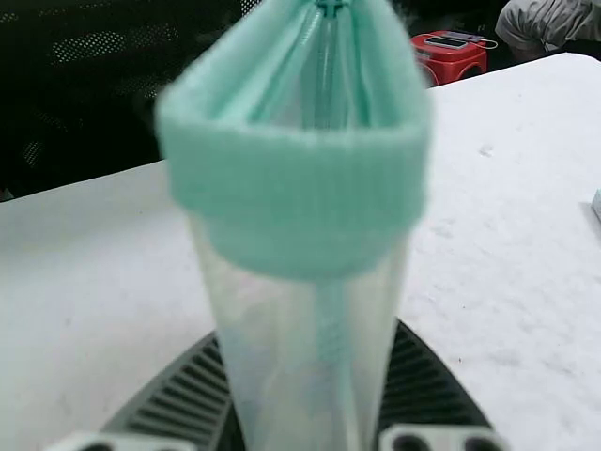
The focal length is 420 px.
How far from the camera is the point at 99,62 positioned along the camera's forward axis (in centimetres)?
44.4

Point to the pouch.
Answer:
[300, 236]

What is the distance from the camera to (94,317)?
0.303 metres

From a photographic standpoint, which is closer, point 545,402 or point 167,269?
point 545,402

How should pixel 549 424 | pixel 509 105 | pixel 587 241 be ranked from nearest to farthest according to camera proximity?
pixel 549 424 < pixel 587 241 < pixel 509 105

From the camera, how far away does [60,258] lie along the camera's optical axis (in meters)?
0.354

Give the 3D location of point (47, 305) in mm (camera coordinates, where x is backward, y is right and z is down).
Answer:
(-317, -188, 57)

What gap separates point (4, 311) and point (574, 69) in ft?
2.012

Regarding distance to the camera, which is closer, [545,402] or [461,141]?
[545,402]

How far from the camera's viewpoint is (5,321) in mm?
310

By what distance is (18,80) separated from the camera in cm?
44.2

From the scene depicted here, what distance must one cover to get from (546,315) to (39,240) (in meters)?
0.398

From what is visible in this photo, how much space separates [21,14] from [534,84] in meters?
0.517

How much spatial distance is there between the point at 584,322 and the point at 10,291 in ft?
1.324

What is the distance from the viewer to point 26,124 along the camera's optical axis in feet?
1.610

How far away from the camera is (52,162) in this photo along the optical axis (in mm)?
535

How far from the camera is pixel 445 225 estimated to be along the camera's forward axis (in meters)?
0.327

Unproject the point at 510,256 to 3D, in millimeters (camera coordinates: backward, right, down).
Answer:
(-297, 146, 19)
